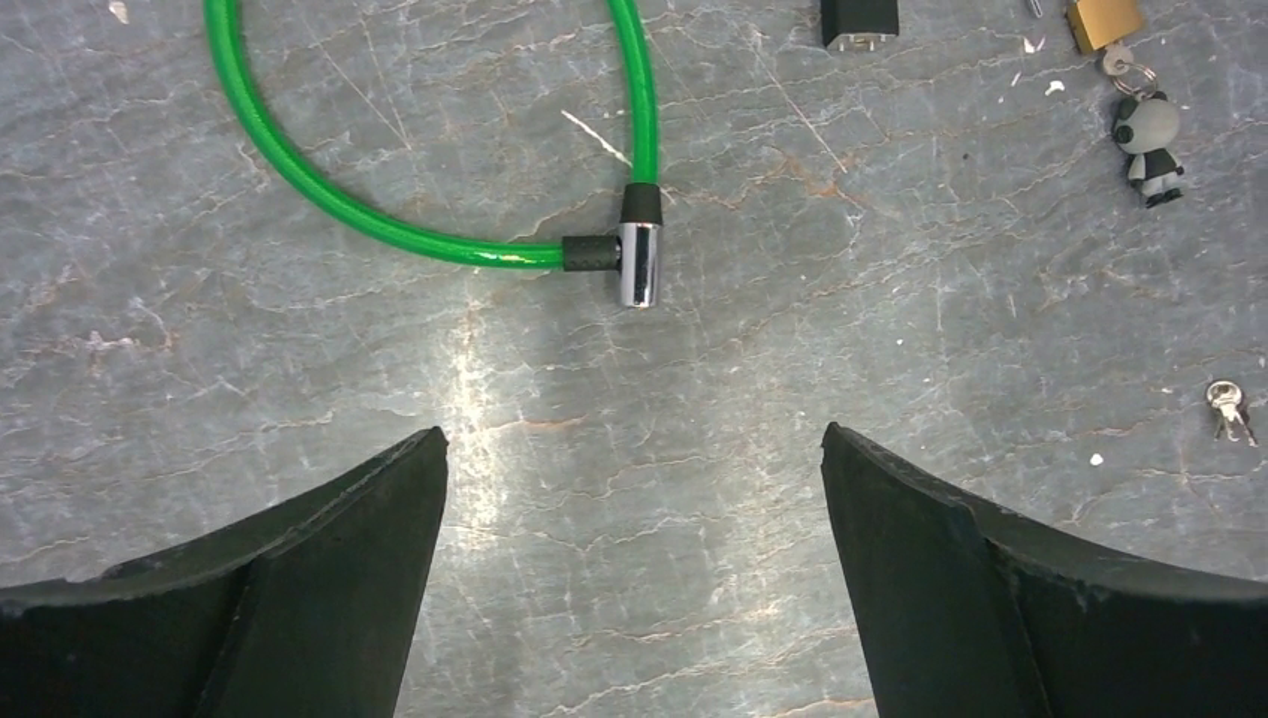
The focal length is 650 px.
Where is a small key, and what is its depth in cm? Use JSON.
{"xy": [1226, 397], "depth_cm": 36.0}
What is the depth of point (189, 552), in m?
0.079
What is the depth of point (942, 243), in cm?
33.6
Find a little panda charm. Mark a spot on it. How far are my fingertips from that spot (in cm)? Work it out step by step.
Where the fingertips would meet: pixel (635, 441), depth ≈ 14.9 cm
Little panda charm: pixel (1147, 118), depth ≈ 32.4 cm
Forward = object depth - fingertip depth = 32.4 - 14.9 = 17.5 cm
Right of the fingertips ≈ 25.6 cm
Down from the fingertips ≈ -14.1 cm
Distance = sqrt(forward^2 + right^2 + down^2) = sqrt(17.5^2 + 25.6^2 + (-14.1)^2) = 34.1 cm
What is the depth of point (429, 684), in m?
0.332
